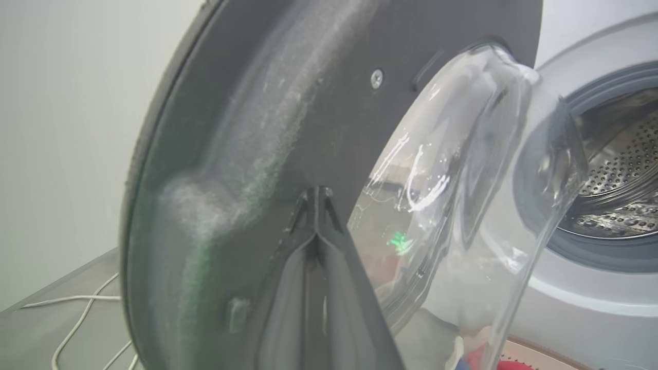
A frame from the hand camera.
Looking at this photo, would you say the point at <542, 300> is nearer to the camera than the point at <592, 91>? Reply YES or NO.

NO

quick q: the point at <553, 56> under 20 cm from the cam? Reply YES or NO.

NO

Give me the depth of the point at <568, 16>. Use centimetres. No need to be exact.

about 31 cm

